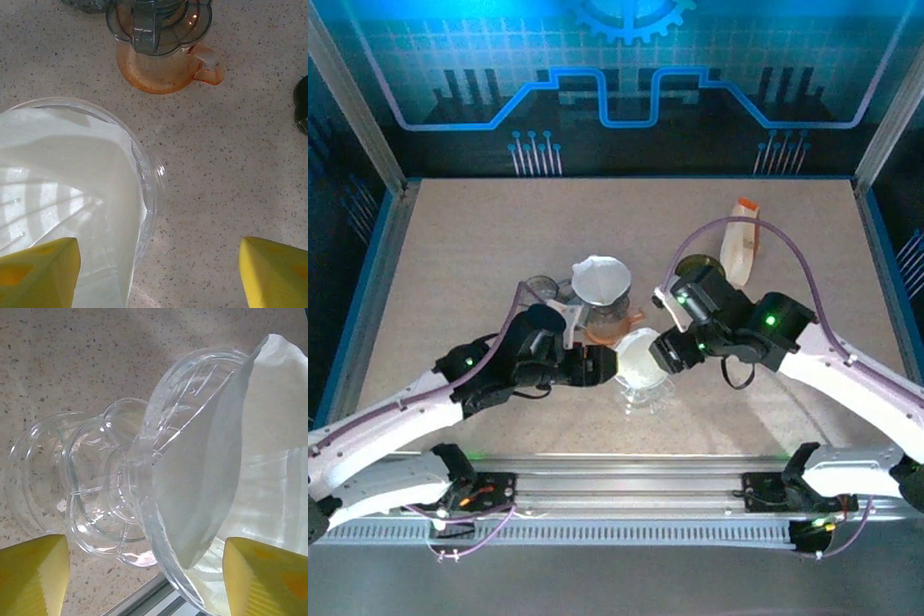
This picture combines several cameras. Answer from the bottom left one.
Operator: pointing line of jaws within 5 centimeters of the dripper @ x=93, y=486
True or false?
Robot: false
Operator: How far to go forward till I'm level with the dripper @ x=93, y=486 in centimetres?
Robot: about 15.8 centimeters
